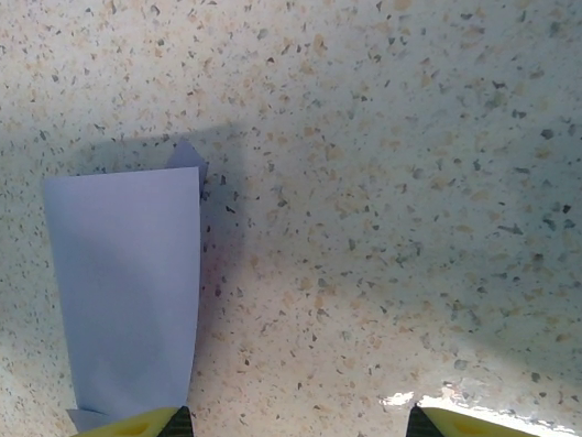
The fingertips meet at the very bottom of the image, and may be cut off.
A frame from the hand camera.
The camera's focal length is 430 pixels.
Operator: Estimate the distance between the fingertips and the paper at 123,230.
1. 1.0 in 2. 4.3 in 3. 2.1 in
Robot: 2. 4.3 in
